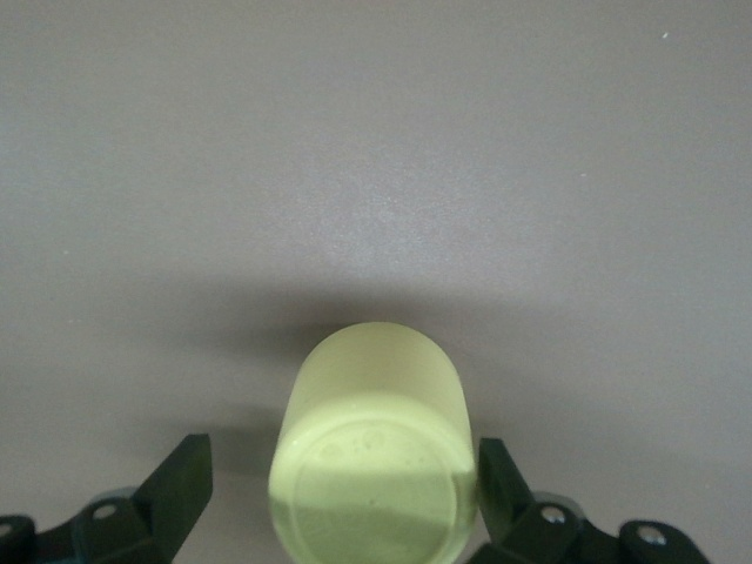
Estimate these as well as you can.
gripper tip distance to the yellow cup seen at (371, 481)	4.7 cm
